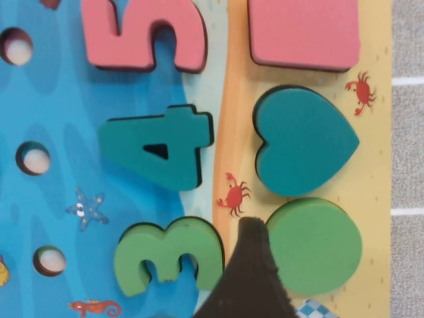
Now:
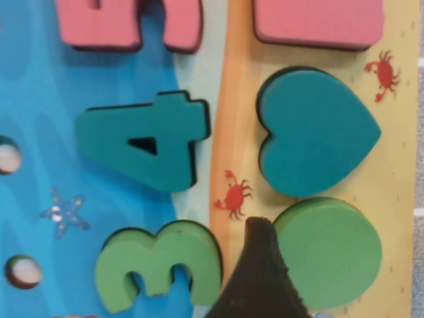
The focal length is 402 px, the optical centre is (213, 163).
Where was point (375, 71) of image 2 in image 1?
[355, 89]
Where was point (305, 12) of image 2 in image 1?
[294, 39]
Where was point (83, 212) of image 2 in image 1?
[103, 208]
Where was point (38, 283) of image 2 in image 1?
[62, 271]
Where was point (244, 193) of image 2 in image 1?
[242, 193]
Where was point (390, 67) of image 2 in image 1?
[367, 86]
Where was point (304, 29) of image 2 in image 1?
[293, 54]
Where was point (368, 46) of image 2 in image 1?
[348, 68]
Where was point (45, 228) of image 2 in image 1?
[70, 223]
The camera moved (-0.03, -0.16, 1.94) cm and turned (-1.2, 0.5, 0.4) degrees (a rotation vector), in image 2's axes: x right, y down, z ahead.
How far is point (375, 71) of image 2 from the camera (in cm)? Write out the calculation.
Match in image 1: (355, 89)
Lens distortion: small
With the camera's turn undone = (355, 89) rotated by (1.2, -0.5, -0.4) degrees = (351, 80)
Shift in x = 351 - 375 = -24 px
Pixels from centre = 351 - 213 = 138 px
Depth = (focal length * move right - pixels from centre * move ahead) / shift = (402 * (-0.03) - 138 * 1.94) / (-24) = (-12.06 - 267.72) / (-24) = -279.78 / (-24) = 11.7 cm
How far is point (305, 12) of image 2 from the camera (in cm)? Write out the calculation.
Match in image 1: (294, 39)
Lens distortion: small
With the camera's turn undone = (294, 39) rotated by (1.2, -0.5, -0.4) degrees = (290, 29)
Shift in y = 29 - 12 = 17 px
Pixels from centre = 29 - 163 = -134 px
Depth = (focal length * move down - pixels from centre * move ahead) / shift = (402 * (-0.16) - (-134) * 1.94) / 17 = (-64.32 - (-259.96)) / 17 = 195.64 / 17 = 11.5 cm
